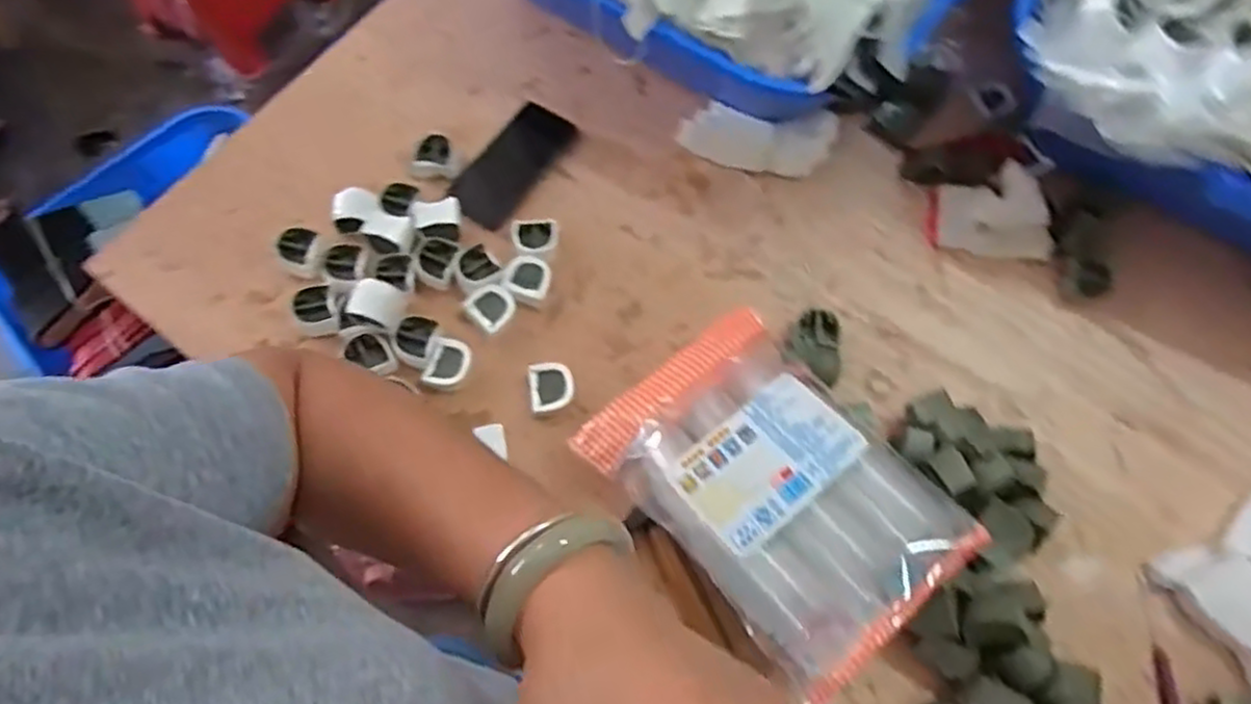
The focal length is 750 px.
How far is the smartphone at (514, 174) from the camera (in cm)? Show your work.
Edge pixels: (554, 113), (465, 217)
Physical size across the view ~ 15.9 cm
Size in pixels = sqrt((554 - 465)**2 + (217 - 113)**2) = 137 px
Distance = focal length * physical size / size in pixels = 750 * 15.9 / 137 = 87.0 cm
